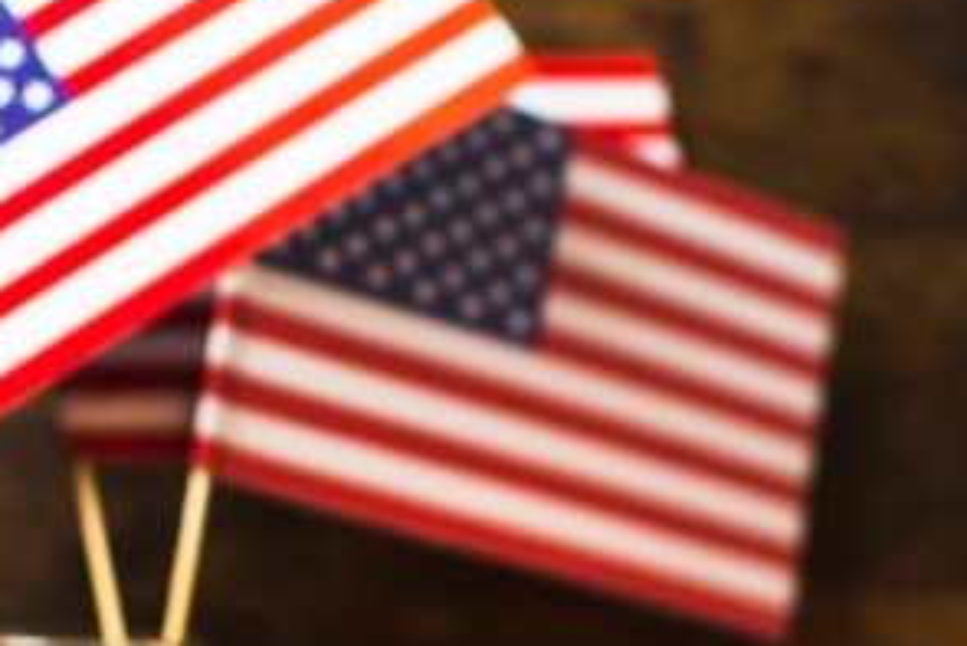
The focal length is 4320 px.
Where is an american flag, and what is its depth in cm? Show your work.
Location: (545, 372)
Edges: (217, 326), (821, 404)
Size in pixels = sqrt((821 - 217)**2 + (404 - 326)**2) = 609 px
True size ~ 14.1 cm
Distance from the camera = focal length * true size / size in pixels = 4320 * 14.1 / 609 = 100.0 cm
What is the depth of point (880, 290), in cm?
105.0
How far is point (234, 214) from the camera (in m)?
0.913
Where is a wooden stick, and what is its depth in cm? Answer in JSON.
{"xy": [175, 637], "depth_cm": 94.5}
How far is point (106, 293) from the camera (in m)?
0.910
